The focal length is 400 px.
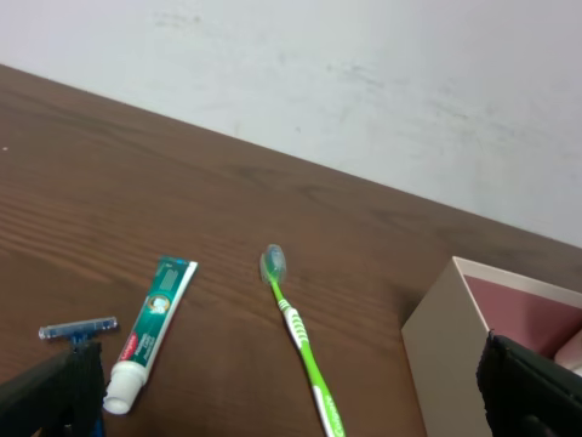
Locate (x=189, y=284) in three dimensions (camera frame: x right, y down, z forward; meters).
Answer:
(-0.086, 0.056, 0.332)

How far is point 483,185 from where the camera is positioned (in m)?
0.634

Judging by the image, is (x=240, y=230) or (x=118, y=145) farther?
(x=118, y=145)

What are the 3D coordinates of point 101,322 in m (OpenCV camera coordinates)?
(-0.131, 0.072, 0.268)

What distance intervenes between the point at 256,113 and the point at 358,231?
0.241 meters

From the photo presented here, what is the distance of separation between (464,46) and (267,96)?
0.277 metres

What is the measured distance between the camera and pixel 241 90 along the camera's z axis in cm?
57.4

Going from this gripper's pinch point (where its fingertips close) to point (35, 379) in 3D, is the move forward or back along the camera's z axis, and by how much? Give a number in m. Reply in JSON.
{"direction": "back", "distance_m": 0.024}

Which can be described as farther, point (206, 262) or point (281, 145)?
point (281, 145)

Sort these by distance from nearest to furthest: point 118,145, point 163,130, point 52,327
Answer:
point 52,327, point 118,145, point 163,130

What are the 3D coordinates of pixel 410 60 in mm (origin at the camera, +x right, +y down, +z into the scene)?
(163, -217, 540)

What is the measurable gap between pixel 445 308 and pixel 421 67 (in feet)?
1.204

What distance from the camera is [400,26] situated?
0.518m

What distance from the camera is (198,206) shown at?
1.406 feet

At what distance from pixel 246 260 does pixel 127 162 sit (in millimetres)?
199

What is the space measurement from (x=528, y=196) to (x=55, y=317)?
67.0cm

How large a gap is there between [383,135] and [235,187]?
25.2 centimetres

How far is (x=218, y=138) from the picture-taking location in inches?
23.30

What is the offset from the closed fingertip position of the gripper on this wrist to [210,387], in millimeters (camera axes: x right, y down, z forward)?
(-51, 79, 165)

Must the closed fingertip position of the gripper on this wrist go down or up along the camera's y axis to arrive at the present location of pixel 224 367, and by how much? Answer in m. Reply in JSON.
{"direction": "down", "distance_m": 0.071}

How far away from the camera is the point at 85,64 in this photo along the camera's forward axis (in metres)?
0.566

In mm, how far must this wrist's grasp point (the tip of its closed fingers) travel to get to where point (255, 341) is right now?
220

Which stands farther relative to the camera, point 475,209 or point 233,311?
point 475,209

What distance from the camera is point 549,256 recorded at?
0.608 metres

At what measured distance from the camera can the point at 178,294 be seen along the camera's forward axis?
304 millimetres

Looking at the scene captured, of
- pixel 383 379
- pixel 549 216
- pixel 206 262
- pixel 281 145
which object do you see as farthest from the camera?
pixel 549 216

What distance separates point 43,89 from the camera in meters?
0.547
